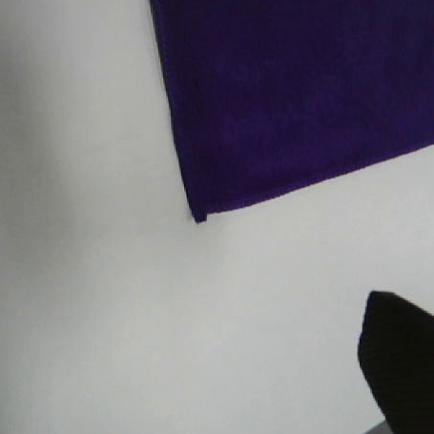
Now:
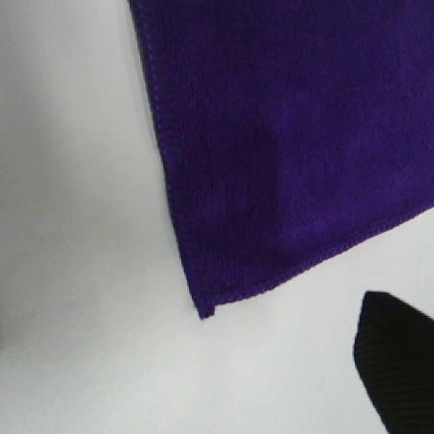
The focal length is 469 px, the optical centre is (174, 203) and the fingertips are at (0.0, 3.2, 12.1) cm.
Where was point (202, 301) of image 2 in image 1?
[197, 209]
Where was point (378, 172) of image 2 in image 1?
[333, 126]
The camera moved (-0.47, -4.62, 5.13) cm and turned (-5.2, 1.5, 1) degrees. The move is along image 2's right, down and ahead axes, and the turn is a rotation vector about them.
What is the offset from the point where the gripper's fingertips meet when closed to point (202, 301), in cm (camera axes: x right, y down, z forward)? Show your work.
In image 1: (197, 209)
Lens distortion: small
Corrected for the turn = (197, 209) rotated by (5.2, -1.5, -1) degrees = (184, 166)
Shift in y = 166 − 301 = -135 px
Pixels from centre = 166 − 203 = -37 px
Depth = (focal length × move down − pixels from centre × move ahead) ÷ shift = (469 × (-4.62) − (-37) × 5.13) ÷ (-135) = (-2166.78 − (-189.81)) ÷ (-135) = -1976.97 ÷ (-135) = 14.6 cm
Right of the camera = (x − centre x) × depth ÷ focal length = (202 − 174) × 14.6 ÷ 469 = 0.9 cm
Down from the camera = (y − centre y) × depth ÷ focal length = (301 − 203) × 14.6 ÷ 469 = 3.1 cm
Offset = (right, down, depth) − fingertips = (0.9, 3.1, 14.6) − (0.0, 3.2, 12.1) = (0.9, -0.1, 2.5) cm
Between the fingers? no
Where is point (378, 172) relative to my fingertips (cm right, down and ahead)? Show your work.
In image 1: (333, 126)
Lens distortion: small
Corrected for the turn = (333, 126) rotated by (5.2, -1.5, -1) degrees = (321, 80)
Shift in y = 80 − 172 = -92 px
Pixels from centre = 80 − 203 = -123 px
Depth = (focal length × move down − pixels from centre × move ahead) ÷ shift = (469 × (-4.62) − (-123) × 5.13) ÷ (-92) = (-2166.78 − (-630.99)) ÷ (-92) = -1535.79 ÷ (-92) = 16.7 cm
Right of the camera = (x − centre x) × depth ÷ focal length = (378 − 174) × 16.7 ÷ 469 = 7.3 cm
Down from the camera = (y − centre y) × depth ÷ focal length = (172 − 203) × 16.7 ÷ 469 = -1.1 cm
Offset = (right, down, depth) − fingertips = (7.3, -1.1, 16.7) − (0.0, 3.2, 12.1) = (7.3, -4.3, 4.6) cm
Between the fingers? no
